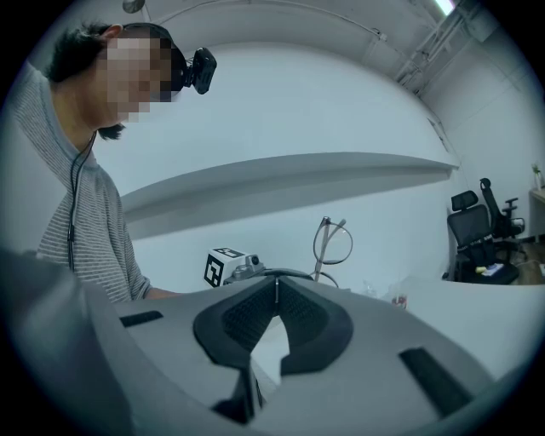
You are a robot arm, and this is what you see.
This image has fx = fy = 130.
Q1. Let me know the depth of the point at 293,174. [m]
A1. 0.591 m.

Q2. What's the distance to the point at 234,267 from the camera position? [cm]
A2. 20.2 cm.

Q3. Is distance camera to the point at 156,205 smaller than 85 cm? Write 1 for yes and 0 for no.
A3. 1

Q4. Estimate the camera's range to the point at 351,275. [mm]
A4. 550 mm.

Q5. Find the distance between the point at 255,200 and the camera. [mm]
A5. 562 mm.

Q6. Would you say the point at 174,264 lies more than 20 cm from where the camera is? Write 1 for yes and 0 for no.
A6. 1

